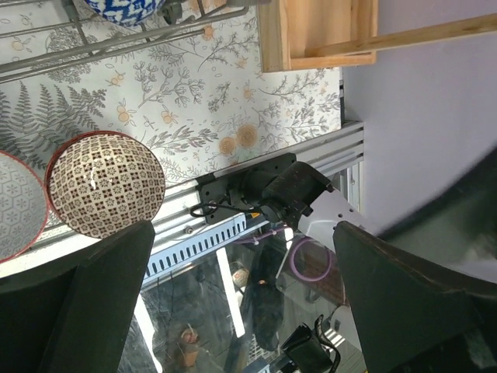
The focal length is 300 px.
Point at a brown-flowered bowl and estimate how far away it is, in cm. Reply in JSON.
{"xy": [106, 182], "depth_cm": 31.7}
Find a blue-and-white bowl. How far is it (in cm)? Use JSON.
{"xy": [123, 13], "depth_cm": 28.1}
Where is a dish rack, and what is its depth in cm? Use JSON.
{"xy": [180, 31], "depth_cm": 41.0}
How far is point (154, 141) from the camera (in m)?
0.417
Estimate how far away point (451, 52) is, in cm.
49.8
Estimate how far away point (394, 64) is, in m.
0.583
